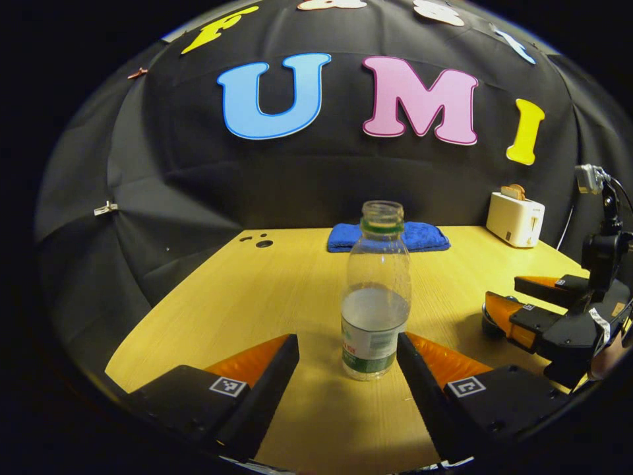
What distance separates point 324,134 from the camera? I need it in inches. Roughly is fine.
Its depth is about 19in.
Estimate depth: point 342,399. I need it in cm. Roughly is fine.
I'd say 17cm.
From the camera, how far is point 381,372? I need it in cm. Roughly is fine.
Close to 18cm.
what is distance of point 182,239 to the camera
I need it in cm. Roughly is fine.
Estimated at 63cm.
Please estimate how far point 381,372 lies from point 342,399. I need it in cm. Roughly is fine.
That's roughly 6cm.
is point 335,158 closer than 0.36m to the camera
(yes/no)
No
